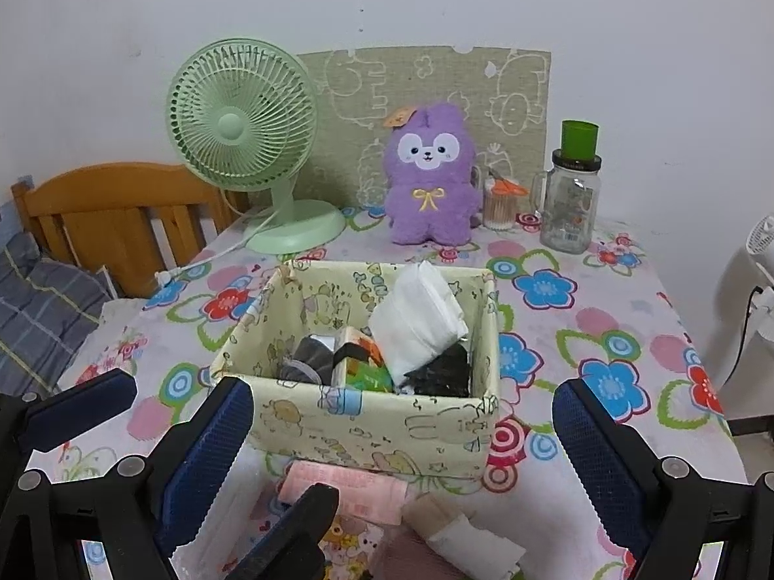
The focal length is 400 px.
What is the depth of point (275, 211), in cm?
63.8
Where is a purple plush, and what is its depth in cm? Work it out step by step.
Pixel: (431, 177)
Endpoints: (386, 177), (472, 173)
Apparent span = √((472 - 386)² + (177 - 173)²) = 86 px
Actual span ≈ 12.8 cm
Distance from the camera = focal length · actual span / apparent span = 400 · 12.8 / 86 = 59.5 cm
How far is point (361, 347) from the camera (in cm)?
33.9
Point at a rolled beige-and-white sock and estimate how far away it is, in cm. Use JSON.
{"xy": [463, 540], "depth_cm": 22.3}
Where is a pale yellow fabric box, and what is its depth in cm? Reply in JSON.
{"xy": [378, 428], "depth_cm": 24.6}
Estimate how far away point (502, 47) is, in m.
0.550
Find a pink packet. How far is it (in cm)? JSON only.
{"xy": [350, 487], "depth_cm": 26.8}
